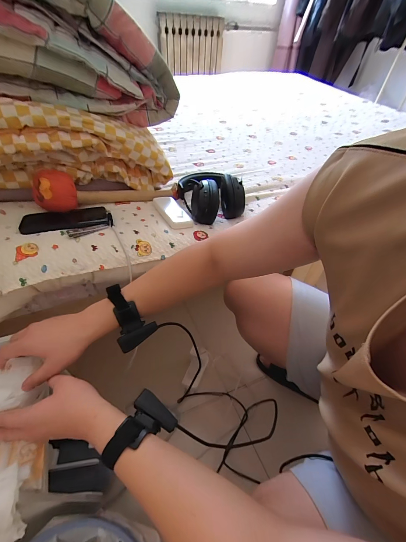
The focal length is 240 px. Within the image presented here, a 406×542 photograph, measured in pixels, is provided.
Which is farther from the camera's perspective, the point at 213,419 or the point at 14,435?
the point at 213,419

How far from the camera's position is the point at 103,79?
521mm

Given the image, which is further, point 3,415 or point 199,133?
point 199,133

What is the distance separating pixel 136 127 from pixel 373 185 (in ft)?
1.95

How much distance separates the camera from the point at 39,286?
1.409ft

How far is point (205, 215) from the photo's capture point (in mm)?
579

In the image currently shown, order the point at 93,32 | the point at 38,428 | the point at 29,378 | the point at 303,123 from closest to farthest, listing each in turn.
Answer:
the point at 38,428
the point at 29,378
the point at 93,32
the point at 303,123

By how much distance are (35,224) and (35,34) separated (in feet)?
1.04

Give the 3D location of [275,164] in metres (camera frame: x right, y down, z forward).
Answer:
(0.271, -0.390, 0.938)

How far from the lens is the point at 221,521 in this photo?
0.757ft

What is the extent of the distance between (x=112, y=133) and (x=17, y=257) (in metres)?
0.32

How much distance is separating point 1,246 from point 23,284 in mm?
94

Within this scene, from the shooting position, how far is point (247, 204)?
691 mm

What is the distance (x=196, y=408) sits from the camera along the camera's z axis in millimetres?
735

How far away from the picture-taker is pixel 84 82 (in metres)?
0.52

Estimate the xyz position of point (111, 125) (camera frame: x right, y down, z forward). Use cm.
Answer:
(-19.8, -31.2, 55.2)

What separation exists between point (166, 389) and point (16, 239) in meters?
0.60

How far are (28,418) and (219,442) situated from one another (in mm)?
523

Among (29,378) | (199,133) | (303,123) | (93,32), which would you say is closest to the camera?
(29,378)

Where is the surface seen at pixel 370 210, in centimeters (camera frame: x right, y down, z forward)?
(15.1, -5.3, 22.5)

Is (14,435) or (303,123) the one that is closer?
(14,435)

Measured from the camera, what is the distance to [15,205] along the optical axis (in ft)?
1.76

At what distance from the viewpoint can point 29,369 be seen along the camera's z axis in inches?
16.25
